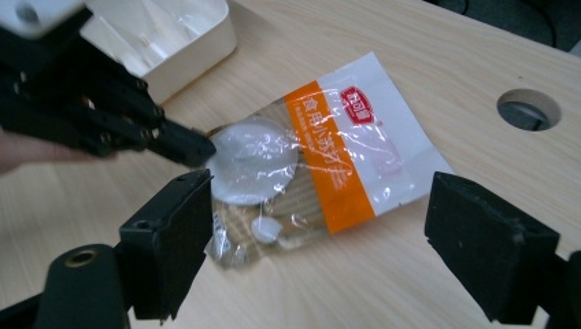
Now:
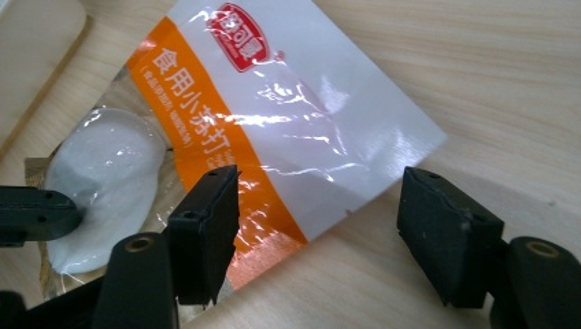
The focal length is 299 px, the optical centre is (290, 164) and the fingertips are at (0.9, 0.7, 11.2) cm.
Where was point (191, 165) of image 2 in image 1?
[316, 165]
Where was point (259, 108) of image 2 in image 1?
[362, 148]
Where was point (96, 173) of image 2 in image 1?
[251, 151]
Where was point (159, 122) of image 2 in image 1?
[297, 136]
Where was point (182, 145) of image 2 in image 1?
[310, 153]
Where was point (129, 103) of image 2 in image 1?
[281, 120]
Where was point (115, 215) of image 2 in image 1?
[265, 178]
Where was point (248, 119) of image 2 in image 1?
[355, 152]
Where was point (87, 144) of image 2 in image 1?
[246, 133]
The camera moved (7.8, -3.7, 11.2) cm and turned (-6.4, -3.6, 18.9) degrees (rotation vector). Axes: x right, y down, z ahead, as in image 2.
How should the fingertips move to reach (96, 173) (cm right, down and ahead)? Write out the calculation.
In image 1: (251, 151)
Lens distortion: small
Corrected for the turn = (251, 151) rotated by (6.4, 3.6, -18.9) degrees = (262, 128)
Shift in x = 262 - 96 = 166 px
Pixels from centre = 262 - 290 = -28 px
Depth = (focal length × move right - pixels from centre × move ahead) / shift = (299 × 7.8 - (-28) × 11.2) / 166 = (2332.2 - (-313.6)) / 166 = 2645.8 / 166 = 15.9 cm
Right of the camera = (x - centre x) × depth / focal length = (96 - 290) × 15.9 / 299 = -10.3 cm
Down from the camera = (y - centre y) × depth / focal length = (173 - 164) × 15.9 / 299 = 0.5 cm
Offset = (right, down, depth) - fingertips = (-10.3, 0.5, 15.9) - (0.9, 0.7, 11.2) = (-11.2, -0.2, 4.7) cm
Is that point where the fingertips would close? no
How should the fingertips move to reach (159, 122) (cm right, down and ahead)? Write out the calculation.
In image 1: (297, 136)
Lens distortion: small
Corrected for the turn = (297, 136) rotated by (6.4, 3.6, -18.9) degrees = (301, 98)
Shift in x = 301 - 159 = 142 px
Pixels from centre = 301 - 290 = 11 px
Depth = (focal length × move right - pixels from centre × move ahead) / shift = (299 × 7.8 - 11 × 11.2) / 142 = (2332.2 - 123.2) / 142 = 2209 / 142 = 15.6 cm
Right of the camera = (x - centre x) × depth / focal length = (159 - 290) × 15.6 / 299 = -6.8 cm
Down from the camera = (y - centre y) × depth / focal length = (122 - 164) × 15.6 / 299 = -2.2 cm
Offset = (right, down, depth) - fingertips = (-6.8, -2.2, 15.6) - (0.9, 0.7, 11.2) = (-7.7, -2.9, 4.4) cm
Is that point where the fingertips would close? no
